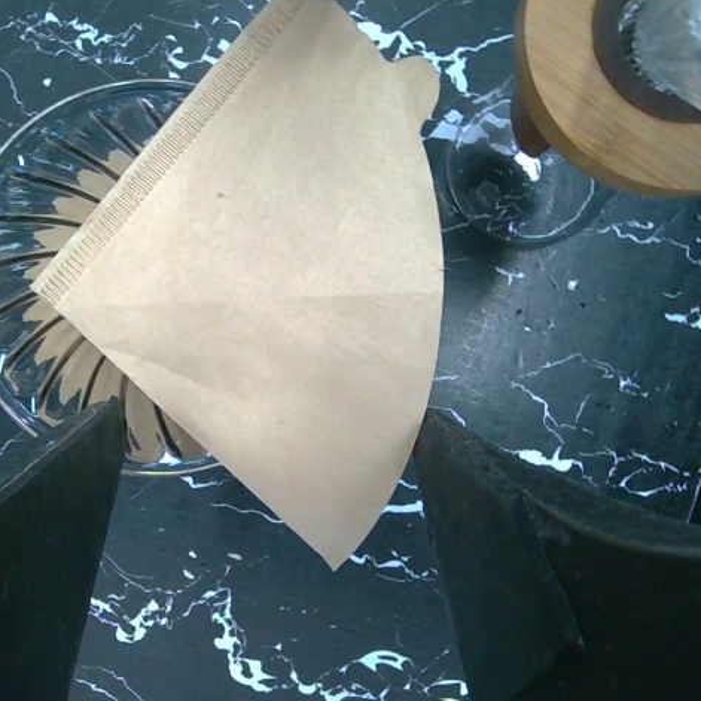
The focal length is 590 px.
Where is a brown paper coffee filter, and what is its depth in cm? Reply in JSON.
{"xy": [256, 273], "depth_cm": 15.0}
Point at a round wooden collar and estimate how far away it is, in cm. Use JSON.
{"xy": [613, 134], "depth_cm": 17.4}
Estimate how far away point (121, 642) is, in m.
0.333
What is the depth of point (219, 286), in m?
0.153
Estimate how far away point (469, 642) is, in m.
0.106
